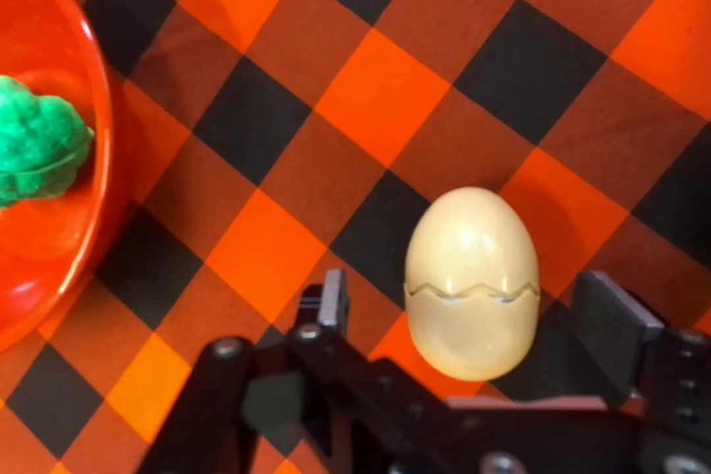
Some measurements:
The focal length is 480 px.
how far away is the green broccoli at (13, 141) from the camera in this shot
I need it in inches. 7.2 inches.
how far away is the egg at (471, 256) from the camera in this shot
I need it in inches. 6.0 inches.
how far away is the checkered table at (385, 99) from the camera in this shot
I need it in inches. 7.8 inches.
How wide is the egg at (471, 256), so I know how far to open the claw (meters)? 0.044 meters.
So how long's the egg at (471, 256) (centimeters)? 6.5 centimeters.
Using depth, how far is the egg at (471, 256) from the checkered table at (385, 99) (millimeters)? 83 millimeters.
